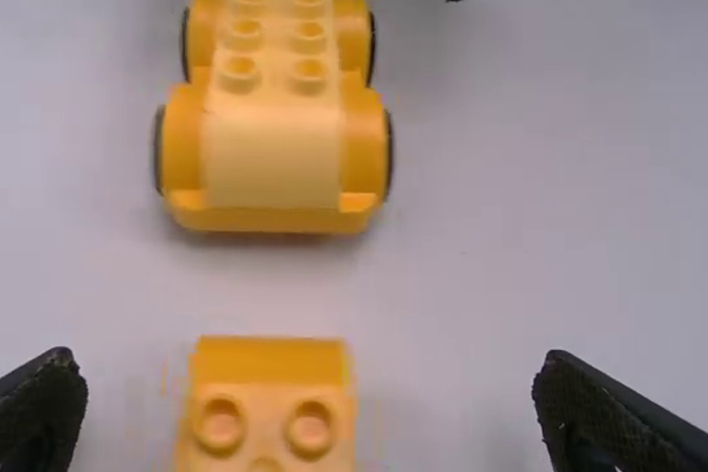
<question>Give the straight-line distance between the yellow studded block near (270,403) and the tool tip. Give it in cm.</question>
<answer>0.8 cm</answer>
